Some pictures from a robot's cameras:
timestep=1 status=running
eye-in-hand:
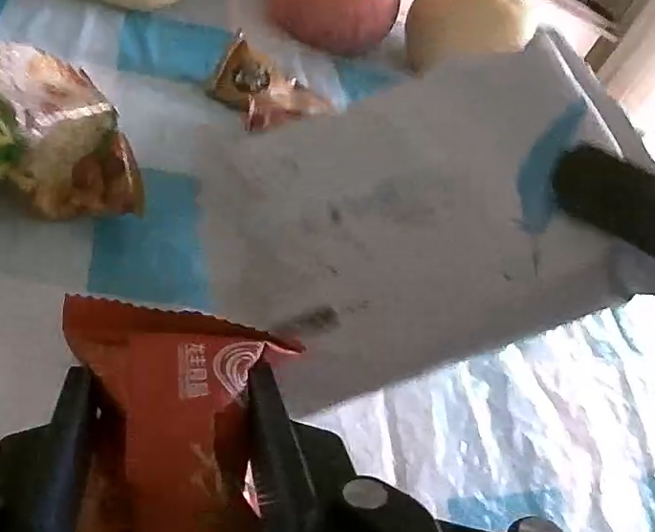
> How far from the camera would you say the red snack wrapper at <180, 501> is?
It's roughly 9.5 centimeters from the lens.
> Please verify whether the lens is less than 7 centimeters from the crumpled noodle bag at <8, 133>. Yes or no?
no
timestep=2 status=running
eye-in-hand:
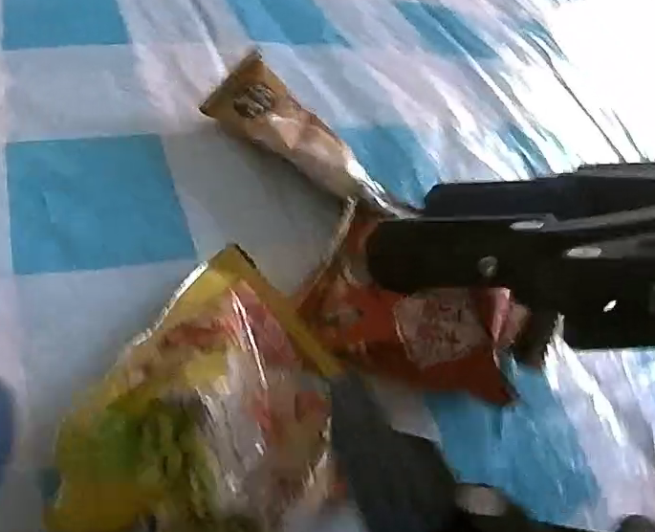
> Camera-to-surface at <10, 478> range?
It's about 11.7 centimeters away.
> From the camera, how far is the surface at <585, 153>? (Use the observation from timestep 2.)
Close to 30.4 centimeters.
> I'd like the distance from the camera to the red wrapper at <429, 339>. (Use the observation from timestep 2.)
It's about 16.9 centimeters away.
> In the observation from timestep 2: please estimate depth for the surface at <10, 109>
18.3 centimeters, roughly.
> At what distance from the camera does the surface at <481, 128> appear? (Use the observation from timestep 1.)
15.7 centimeters or so.
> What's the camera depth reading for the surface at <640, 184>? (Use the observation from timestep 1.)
About 13.0 centimeters from the camera.
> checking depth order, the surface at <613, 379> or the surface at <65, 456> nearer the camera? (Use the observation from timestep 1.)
The surface at <65, 456>.
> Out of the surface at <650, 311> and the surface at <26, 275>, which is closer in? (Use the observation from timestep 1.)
The surface at <26, 275> is closer.
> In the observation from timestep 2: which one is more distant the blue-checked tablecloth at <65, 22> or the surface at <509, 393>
The blue-checked tablecloth at <65, 22>.
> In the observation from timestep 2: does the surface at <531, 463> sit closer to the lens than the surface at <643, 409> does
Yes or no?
yes
